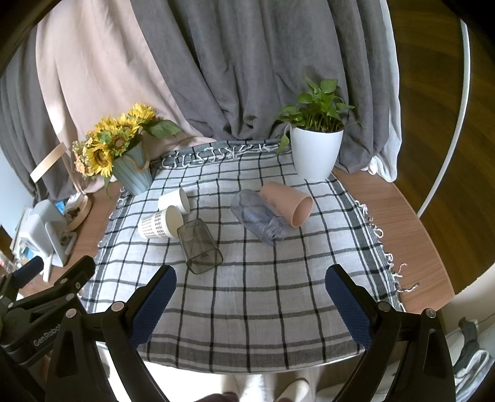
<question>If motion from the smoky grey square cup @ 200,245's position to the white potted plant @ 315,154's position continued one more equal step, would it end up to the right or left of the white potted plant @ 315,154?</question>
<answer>Right</answer>
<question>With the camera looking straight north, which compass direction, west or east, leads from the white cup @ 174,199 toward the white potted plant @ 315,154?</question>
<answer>East</answer>
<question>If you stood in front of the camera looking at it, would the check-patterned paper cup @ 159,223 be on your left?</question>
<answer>No</answer>
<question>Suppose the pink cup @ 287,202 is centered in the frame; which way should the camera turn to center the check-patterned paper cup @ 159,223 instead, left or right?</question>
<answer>Left</answer>
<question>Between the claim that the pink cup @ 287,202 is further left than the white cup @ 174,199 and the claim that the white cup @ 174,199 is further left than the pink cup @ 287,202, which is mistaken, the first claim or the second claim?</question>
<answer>The first claim</answer>
